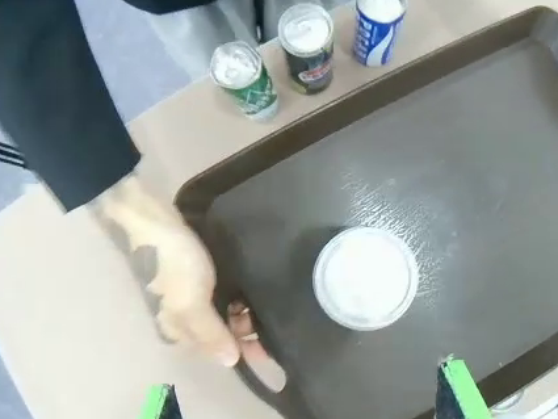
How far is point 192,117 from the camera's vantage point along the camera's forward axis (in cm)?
59.6

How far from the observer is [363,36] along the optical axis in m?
0.502

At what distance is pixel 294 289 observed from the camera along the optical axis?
0.428 m

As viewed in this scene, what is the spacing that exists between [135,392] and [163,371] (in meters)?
0.053

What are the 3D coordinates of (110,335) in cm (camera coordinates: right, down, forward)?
(-22.5, 16.3, 59.1)

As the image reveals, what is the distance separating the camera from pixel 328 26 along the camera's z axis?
449 millimetres

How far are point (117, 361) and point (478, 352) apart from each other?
449 mm

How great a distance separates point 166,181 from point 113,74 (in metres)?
1.128

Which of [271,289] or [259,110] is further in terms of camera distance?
[259,110]

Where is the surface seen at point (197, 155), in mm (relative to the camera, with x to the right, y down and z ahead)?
(-103, -68, 592)

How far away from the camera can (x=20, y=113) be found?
0.301 metres

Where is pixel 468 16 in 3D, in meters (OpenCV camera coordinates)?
(0.248, -0.264, 0.569)

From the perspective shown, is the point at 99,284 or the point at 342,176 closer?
the point at 342,176

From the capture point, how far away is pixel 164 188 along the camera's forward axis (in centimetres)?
59.4

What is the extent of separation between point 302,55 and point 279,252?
19.5 centimetres

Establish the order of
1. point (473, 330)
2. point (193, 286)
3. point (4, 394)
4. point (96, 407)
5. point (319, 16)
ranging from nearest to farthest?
1. point (193, 286)
2. point (473, 330)
3. point (319, 16)
4. point (96, 407)
5. point (4, 394)

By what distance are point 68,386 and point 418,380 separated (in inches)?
18.63

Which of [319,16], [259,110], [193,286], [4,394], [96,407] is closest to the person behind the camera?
[193,286]

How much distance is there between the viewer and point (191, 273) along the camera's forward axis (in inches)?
13.01

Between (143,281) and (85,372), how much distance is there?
15.9 cm

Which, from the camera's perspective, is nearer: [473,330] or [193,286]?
[193,286]

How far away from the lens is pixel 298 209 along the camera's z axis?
0.433 metres

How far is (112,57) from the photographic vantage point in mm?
1546
